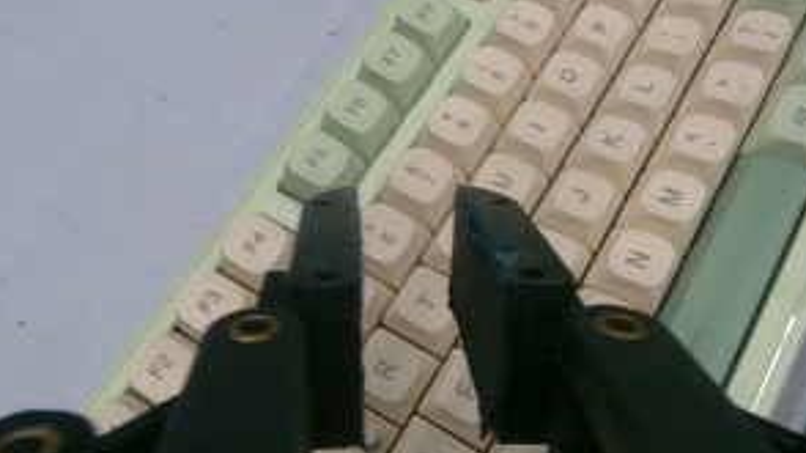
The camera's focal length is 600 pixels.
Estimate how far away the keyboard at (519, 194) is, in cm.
15.0
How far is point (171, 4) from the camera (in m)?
0.260
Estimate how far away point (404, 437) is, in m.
0.133
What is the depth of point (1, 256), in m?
0.220
